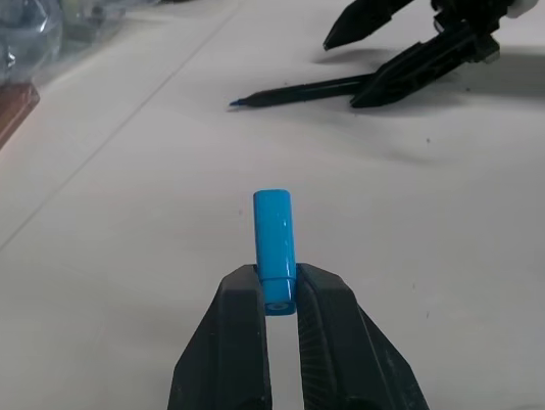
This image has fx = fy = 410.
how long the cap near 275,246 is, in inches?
1.3 inches
